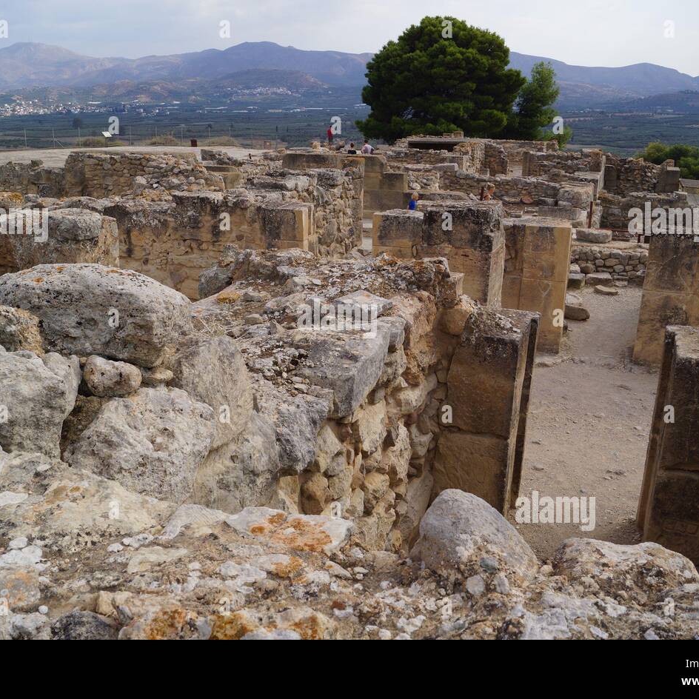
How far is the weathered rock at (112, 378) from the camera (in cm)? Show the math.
Edge pixels: (82, 372), (140, 385)
True size ≈ 25.7 cm
Size in the image = √((140 - 82)² + (385 - 372)²) = 59 px
Focal length ≈ 690 px
Distance from the camera = focal length · true size / size in the image = 690 · 25.7 / 59 = 300.6 cm
